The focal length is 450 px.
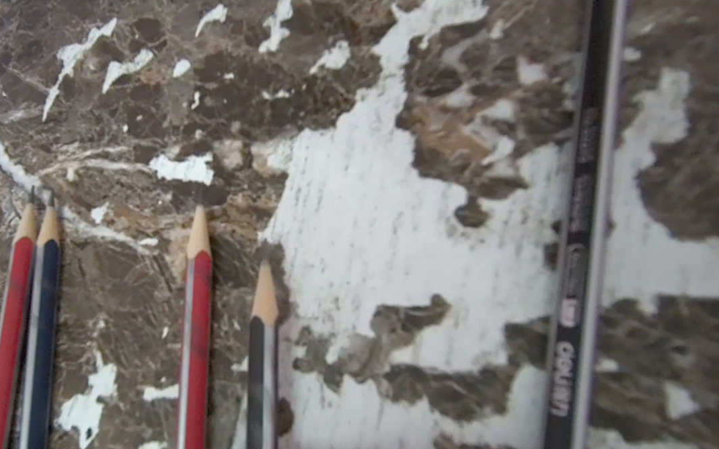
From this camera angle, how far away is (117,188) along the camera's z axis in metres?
0.13

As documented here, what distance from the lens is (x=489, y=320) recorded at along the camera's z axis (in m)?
0.10

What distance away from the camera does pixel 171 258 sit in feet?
0.39

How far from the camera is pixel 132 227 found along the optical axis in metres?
0.12

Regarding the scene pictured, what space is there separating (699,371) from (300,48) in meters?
0.11

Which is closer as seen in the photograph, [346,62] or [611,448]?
[611,448]

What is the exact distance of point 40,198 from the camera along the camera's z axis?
0.443 feet

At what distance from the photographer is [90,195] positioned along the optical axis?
0.13 m

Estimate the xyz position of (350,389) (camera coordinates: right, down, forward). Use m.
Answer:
(-0.003, 0.035, 0.102)

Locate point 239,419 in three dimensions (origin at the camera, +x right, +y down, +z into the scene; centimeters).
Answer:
(-2.9, 4.3, 10.2)

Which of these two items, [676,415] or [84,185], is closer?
[676,415]

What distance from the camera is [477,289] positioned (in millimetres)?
105

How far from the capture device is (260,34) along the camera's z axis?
0.14 meters

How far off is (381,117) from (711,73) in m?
0.07

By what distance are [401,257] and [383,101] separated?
0.04m

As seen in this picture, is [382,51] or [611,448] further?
[382,51]

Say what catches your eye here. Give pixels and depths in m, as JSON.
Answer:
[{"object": "black pencil", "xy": [261, 382], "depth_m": 0.098}]
